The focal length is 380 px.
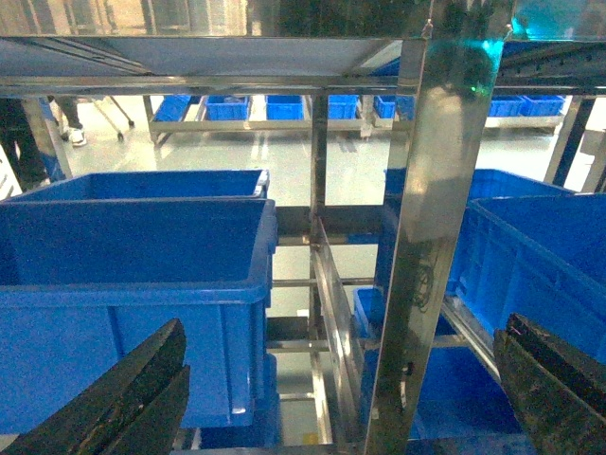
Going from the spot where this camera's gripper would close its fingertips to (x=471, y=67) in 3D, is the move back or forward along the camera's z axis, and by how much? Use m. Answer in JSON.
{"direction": "forward", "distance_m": 0.063}

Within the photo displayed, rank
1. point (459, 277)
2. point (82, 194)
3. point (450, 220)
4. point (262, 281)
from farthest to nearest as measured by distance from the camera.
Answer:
point (82, 194) > point (459, 277) > point (262, 281) > point (450, 220)

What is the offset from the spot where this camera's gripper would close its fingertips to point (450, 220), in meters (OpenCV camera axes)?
(0.066, -0.032, 0.105)

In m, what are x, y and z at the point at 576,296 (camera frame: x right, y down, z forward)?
(0.264, 0.059, 0.379)

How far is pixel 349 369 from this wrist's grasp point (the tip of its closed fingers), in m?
0.461

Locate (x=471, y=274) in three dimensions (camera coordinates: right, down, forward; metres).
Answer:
(0.245, 0.057, 0.587)

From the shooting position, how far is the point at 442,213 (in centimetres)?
20.4

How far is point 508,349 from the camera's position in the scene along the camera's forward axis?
0.319 ft

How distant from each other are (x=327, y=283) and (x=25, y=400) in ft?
1.618

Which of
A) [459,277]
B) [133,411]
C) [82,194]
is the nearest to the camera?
[133,411]

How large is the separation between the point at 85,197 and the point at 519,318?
3.393ft

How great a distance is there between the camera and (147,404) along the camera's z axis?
80 mm

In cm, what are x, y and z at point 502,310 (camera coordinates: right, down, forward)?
(25.6, 9.8, 51.1)

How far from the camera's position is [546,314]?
1.386ft

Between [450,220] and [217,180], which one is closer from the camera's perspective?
[450,220]

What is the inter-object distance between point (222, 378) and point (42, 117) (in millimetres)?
861

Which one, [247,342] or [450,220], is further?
[247,342]

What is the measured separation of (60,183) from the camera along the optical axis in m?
0.849

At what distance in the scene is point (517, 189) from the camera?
940mm

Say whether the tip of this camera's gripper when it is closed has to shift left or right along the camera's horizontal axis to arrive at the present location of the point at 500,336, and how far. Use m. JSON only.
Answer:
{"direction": "right", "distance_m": 0.042}

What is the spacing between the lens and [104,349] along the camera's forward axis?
36.1 centimetres

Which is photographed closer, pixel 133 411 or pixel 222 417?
pixel 133 411

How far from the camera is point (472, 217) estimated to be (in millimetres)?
577

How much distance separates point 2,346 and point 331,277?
1.657 ft

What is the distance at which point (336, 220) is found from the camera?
3.414ft

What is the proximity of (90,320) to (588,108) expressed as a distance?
3.667 feet

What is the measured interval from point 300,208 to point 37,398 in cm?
72.7
